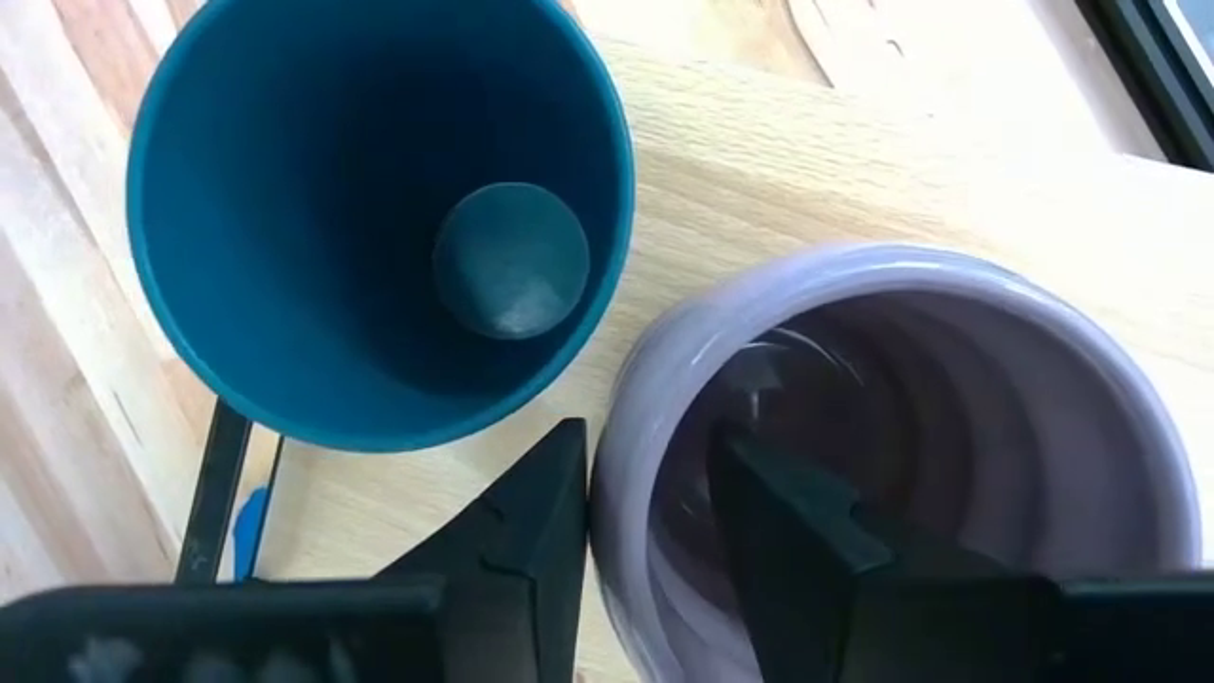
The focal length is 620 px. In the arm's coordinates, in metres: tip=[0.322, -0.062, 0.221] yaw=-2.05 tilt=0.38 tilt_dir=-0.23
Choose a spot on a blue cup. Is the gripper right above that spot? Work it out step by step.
Blue cup: at (334, 112)
Where the gripper would land: (663, 446)
Error right in the image ≈ -0.066 m
Error up in the image ≈ 0.065 m
Image right, in the arm's axes = (cos(yaw), sin(yaw)) = (cos(-2.05), sin(-2.05)) = (-0.461, -0.887)
Image up, in the arm's axes = (-sin(yaw), cos(yaw)) = (0.887, -0.461)
Move = error right × image right + error up × image up = -0.066 × (-0.461, -0.887) + 0.065 × (0.887, -0.461) = (0.088, 0.029) m
Target = tip + move = (0.322, -0.062) + (0.088, 0.029) = (0.410, -0.033) m
Length of the move = √(0.088² + 0.029²) = 0.093 m
Lined up (within 0.02 m)? 0.093 ≥ 0.02, so no
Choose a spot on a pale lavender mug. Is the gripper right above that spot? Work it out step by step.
Pale lavender mug: at (1010, 439)
Where the gripper would land: (663, 446)
Error right in the image ≈ 0.068 m
Error up in the image ≈ -0.001 m
Image right, in the arm's axes = (cos(yaw), sin(yaw)) = (cos(-2.05), sin(-2.05)) = (-0.461, -0.887)
Image up, in the arm's axes = (-sin(yaw), cos(yaw)) = (0.887, -0.461)
Move = error right × image right + error up × image up = 0.068 × (-0.461, -0.887) + (-0.001) × (0.887, -0.461) = (-0.032, -0.060) m
Target = tip + move = (0.322, -0.062) + (-0.032, -0.060) = (0.290, -0.122) m
Length of the move = √((-0.032)² + (-0.060)²) = 0.068 m
Lined up (within 0.02 m)? 0.068 ≥ 0.02, so no
